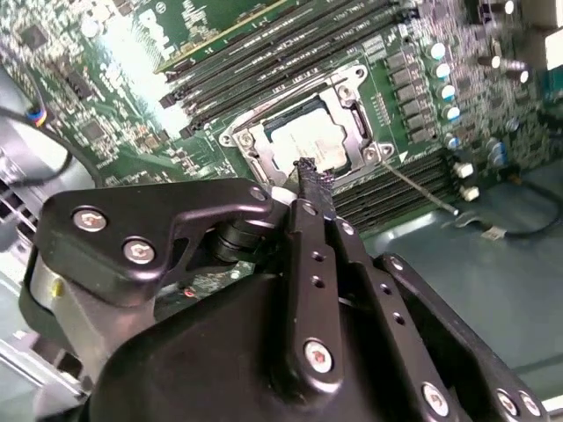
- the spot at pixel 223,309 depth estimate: 72 millimetres
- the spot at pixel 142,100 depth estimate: 218 millimetres
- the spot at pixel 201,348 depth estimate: 61 millimetres
